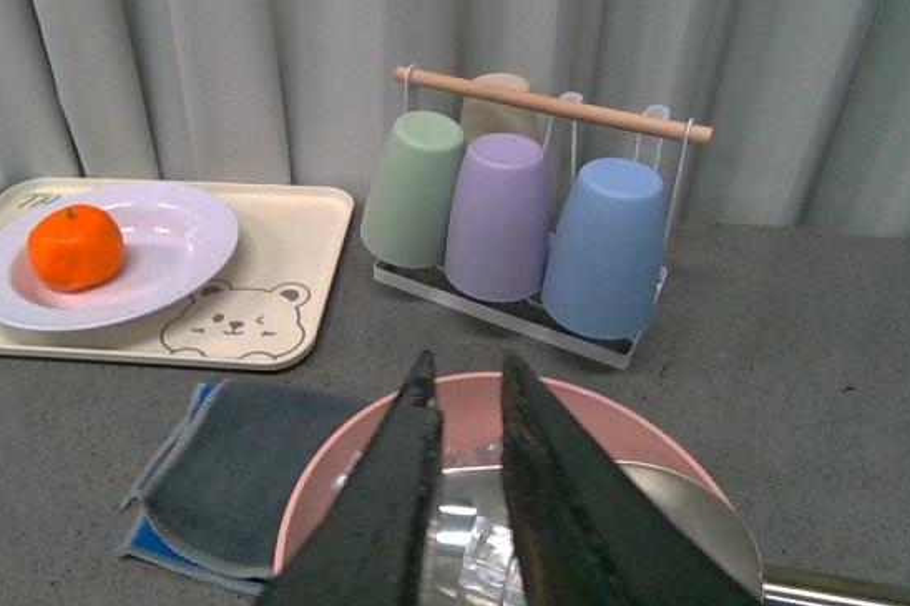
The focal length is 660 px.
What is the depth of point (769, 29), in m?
0.61
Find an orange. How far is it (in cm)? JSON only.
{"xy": [75, 246], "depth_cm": 55.9}
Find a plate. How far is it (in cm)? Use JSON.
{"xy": [173, 246], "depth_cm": 64.4}
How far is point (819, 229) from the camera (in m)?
0.68
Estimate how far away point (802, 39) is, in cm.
59.8
